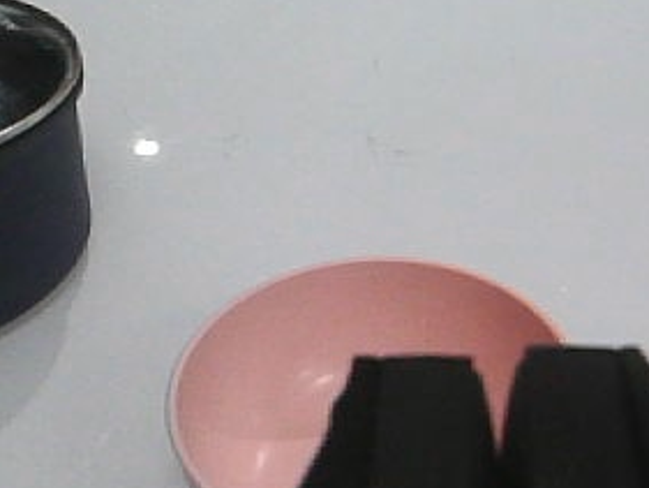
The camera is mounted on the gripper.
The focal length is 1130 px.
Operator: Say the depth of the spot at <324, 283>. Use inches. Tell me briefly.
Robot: Roughly 17.1in.
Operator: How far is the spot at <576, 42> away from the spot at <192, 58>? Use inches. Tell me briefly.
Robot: 9.5in
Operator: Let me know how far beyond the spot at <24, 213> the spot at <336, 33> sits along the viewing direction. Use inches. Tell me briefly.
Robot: I'd say 9.9in.
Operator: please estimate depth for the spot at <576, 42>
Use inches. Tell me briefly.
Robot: Roughly 28.0in from the viewpoint.
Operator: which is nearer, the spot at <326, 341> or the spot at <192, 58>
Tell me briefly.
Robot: The spot at <326, 341> is nearer.
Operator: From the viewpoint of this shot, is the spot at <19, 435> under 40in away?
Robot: Yes.
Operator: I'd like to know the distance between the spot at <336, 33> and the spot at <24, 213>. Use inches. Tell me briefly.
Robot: Around 12.1in, point to point.
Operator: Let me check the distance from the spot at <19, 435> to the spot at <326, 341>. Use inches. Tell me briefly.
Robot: Approximately 4.6in.
